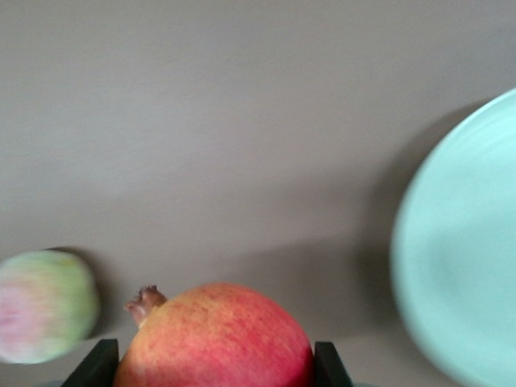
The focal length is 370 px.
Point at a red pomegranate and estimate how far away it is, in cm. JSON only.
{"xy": [215, 370], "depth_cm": 12.0}
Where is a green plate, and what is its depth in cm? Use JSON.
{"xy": [471, 240], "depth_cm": 26.7}
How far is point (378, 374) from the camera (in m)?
0.29
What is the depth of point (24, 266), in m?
0.26
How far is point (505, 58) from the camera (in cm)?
25.5
